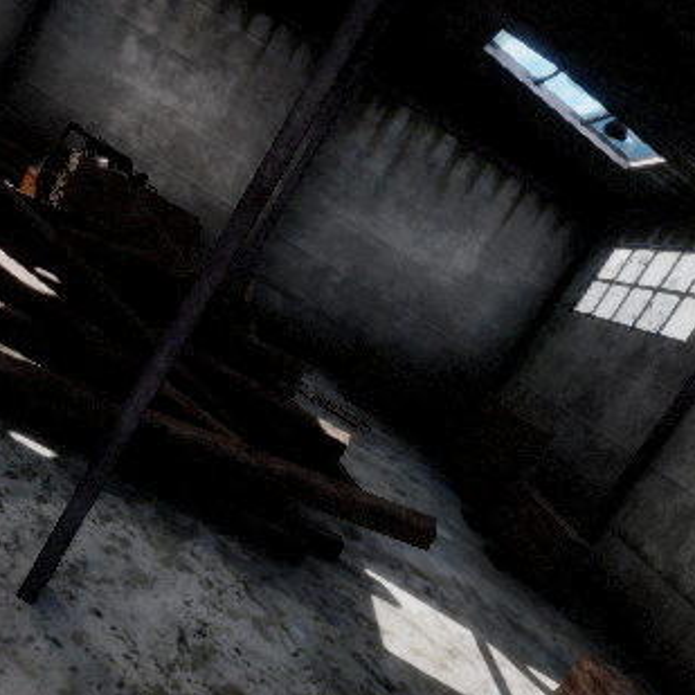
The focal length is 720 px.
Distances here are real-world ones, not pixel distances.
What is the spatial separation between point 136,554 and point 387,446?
1003cm

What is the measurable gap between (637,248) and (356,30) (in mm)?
16216

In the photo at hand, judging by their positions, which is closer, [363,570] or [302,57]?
[363,570]

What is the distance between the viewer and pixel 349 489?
22.7 ft

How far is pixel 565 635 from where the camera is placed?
10020mm

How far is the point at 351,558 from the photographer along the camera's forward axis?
26.3 feet

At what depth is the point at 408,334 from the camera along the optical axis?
20795 millimetres

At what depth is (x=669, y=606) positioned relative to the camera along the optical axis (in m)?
11.0

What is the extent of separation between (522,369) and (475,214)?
4.52 m

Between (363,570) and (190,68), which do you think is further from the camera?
(190,68)

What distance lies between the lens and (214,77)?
62.8 ft

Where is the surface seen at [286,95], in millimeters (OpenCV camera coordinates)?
(-1680, -6718, 19423)

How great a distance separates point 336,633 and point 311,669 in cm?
79

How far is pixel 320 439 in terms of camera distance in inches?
328

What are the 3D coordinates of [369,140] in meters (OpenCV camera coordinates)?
(0.55, -5.59, 19.81)

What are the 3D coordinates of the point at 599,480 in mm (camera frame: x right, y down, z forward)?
(4868, 2601, 14310)

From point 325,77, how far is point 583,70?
9482 millimetres

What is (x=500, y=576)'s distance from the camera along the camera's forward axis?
10.9 metres

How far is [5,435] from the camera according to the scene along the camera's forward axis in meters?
6.00

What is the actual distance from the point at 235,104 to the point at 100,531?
1601cm
